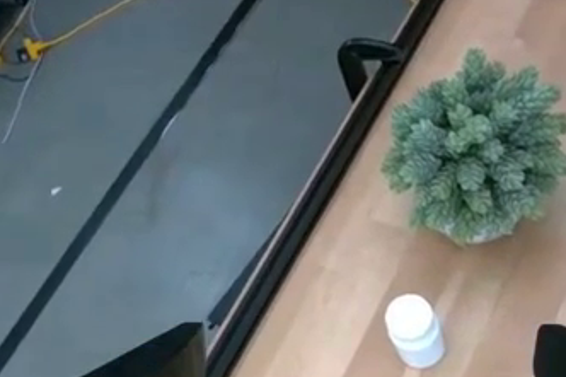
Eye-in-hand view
(1) If you want to line up with the white cap @ [408, 316], is it a left or a right move?
Solution: Right
(2) What is the forward (approach-axis) distance from the jaw tips to the white cap @ [408, 316]?
Solution: 27.7 centimeters
(3) how much do we shift the wrist sideways to center the fingers on the green plant
Solution: Right: 11.9 centimeters
(4) Along the approach vector, what's the offset from the TCP to the green plant?
Solution: 31.3 centimeters
